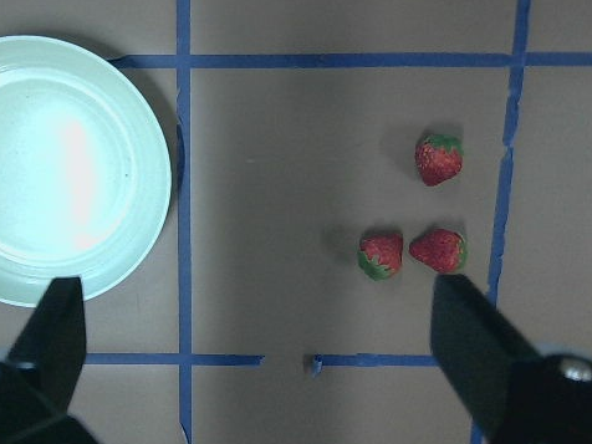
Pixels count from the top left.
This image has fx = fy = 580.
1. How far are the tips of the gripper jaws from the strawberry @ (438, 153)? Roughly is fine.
around 28 cm
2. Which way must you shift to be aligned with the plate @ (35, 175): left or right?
left
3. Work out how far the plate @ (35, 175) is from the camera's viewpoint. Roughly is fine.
around 43 cm
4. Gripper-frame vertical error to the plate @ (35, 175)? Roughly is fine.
4 cm down
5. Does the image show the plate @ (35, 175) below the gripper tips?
no
